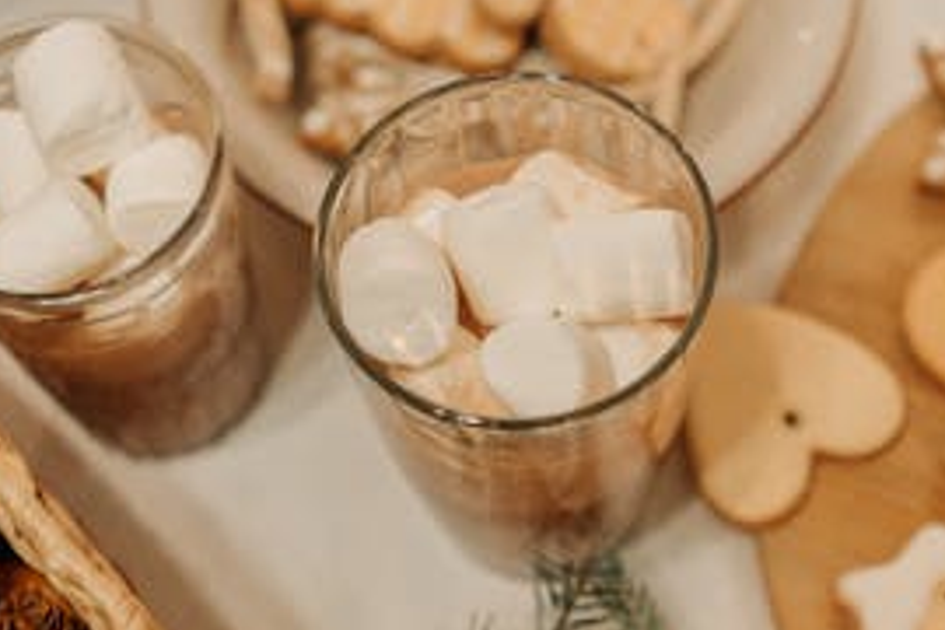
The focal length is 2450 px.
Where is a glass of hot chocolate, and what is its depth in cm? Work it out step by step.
Position in the image: (519, 306)
Edges: (495, 78), (551, 558)
Size in the image = √((551 − 495)² + (558 − 78)²) = 483 px
True size ≈ 11.1 cm
Depth = focal length × true size ÷ size in the image = 2450 × 11.1 ÷ 483 = 56.3 cm
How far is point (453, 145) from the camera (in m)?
0.599
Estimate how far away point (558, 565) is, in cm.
63.5
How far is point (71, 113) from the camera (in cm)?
57.4
